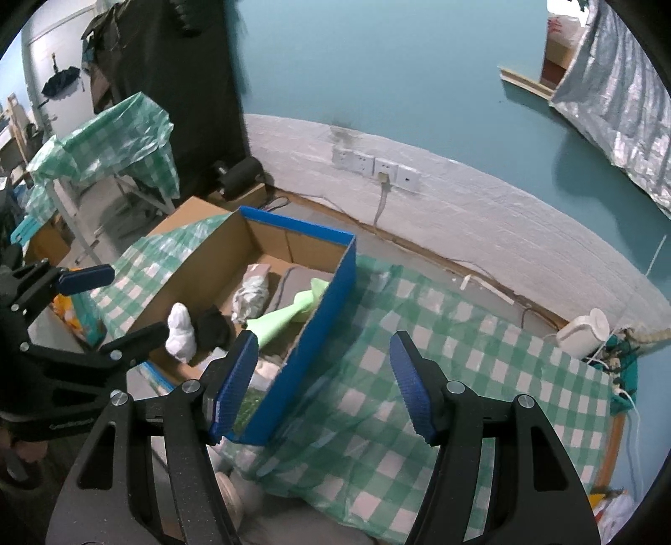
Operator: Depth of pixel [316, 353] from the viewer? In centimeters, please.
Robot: About 35.4 cm.
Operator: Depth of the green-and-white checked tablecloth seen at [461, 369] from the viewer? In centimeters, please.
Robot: About 34.2 cm.
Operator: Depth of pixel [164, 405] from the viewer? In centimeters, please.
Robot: About 6.2 cm.
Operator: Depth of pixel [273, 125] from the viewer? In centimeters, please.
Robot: About 94.1 cm.
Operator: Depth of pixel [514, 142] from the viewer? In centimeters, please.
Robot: About 47.8 cm.
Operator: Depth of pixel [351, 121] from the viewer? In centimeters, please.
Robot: About 75.0 cm.
